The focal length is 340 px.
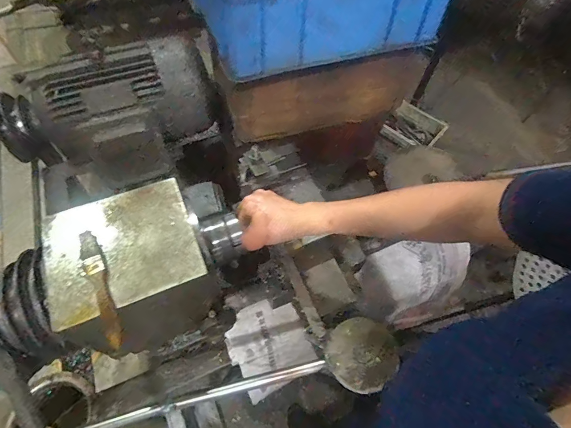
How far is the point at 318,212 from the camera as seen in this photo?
45.2cm

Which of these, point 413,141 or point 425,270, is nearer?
point 425,270

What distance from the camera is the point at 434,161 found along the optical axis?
2.395 feet

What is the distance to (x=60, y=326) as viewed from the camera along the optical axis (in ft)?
1.228

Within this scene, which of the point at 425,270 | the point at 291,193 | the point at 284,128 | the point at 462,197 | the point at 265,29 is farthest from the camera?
the point at 425,270

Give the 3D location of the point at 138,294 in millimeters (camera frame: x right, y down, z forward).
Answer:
(-168, 91, 395)

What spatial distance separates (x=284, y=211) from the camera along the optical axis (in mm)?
454

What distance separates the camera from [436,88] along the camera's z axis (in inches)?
45.46

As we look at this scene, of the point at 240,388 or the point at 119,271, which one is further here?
the point at 240,388

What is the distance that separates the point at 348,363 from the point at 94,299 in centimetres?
34.2

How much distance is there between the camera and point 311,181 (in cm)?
61.0

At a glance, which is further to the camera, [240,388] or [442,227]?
[240,388]

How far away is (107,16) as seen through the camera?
3.525 ft

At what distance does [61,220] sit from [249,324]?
36.8 centimetres

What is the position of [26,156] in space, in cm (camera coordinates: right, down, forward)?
(-48.4, -10.7, 64.0)

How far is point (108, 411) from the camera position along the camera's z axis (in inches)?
23.77

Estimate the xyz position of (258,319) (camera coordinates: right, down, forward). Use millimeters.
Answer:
(-52, 203, 666)

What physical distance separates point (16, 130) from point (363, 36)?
0.630 meters

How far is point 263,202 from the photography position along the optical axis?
460 millimetres

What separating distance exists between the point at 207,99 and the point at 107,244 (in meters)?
0.366

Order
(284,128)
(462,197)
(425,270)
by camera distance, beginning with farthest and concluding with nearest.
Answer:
(425,270) → (284,128) → (462,197)

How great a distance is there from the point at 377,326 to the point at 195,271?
0.943ft

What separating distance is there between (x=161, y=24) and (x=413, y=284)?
1.128 meters
